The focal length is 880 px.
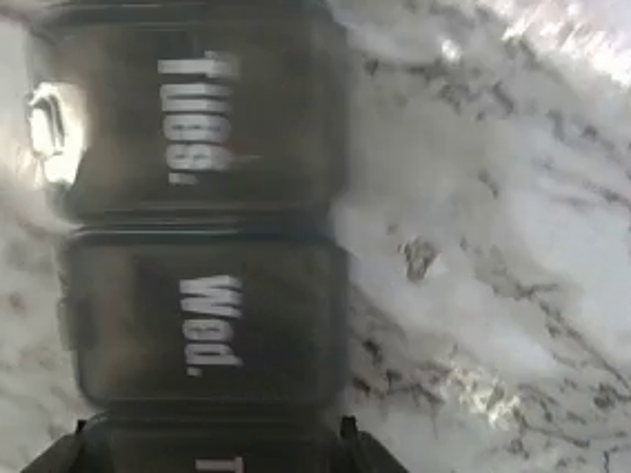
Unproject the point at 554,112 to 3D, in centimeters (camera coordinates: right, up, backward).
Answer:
(3.5, 1.8, -13.5)

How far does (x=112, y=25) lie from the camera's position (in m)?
0.11

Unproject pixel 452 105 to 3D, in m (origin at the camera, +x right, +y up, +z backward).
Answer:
(0.020, 0.019, -0.135)

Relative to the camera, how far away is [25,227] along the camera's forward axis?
139 mm

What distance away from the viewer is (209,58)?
0.360 feet

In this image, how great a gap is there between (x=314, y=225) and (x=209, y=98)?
2.1 cm

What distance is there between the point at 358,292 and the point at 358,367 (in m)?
0.01

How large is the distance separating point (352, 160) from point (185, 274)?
35 millimetres

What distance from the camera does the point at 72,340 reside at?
122mm

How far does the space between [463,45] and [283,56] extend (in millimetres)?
34

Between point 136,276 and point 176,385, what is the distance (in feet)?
0.06

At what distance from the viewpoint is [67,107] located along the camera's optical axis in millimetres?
111

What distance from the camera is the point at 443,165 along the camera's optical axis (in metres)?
0.14

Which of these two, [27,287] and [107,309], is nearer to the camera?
[107,309]

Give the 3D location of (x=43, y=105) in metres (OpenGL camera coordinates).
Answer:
(-0.035, 0.017, -0.112)

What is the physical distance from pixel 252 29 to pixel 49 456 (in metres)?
0.07

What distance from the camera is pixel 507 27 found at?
13.2 cm

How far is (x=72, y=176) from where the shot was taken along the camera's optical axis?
4.47 inches

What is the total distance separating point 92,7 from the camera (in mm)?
112

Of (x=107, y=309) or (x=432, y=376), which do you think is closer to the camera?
(x=107, y=309)

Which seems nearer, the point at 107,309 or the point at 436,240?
the point at 107,309
